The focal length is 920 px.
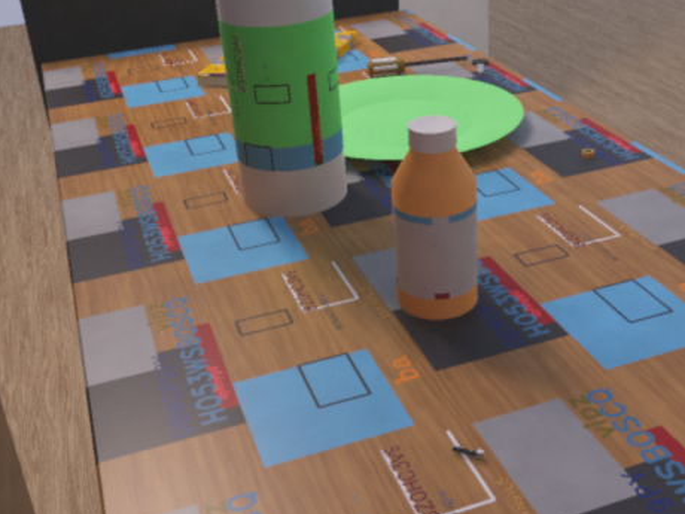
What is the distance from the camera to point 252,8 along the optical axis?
0.662m

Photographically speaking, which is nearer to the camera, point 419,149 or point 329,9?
point 419,149

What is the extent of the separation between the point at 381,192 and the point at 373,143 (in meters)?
0.100

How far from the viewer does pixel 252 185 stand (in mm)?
742

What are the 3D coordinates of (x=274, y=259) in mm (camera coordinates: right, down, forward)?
(-50, 2, 681)

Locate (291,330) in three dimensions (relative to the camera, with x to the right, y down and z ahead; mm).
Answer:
(-33, 47, 598)

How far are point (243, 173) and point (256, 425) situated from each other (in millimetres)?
282

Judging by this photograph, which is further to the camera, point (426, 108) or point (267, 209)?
point (426, 108)

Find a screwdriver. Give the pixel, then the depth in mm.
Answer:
(399, 66), 1030 mm

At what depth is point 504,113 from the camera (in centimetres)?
87.5

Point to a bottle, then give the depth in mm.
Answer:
[435,224], 561 mm

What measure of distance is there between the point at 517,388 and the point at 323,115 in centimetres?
28.7

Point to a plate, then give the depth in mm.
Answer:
(411, 97), 955 mm

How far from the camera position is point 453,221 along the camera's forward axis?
562 millimetres

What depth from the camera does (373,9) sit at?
1.346 meters

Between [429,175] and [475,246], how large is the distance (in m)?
0.064

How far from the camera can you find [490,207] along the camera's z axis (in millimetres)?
729

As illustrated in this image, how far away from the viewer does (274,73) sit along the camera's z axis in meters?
0.683

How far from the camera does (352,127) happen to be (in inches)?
35.22
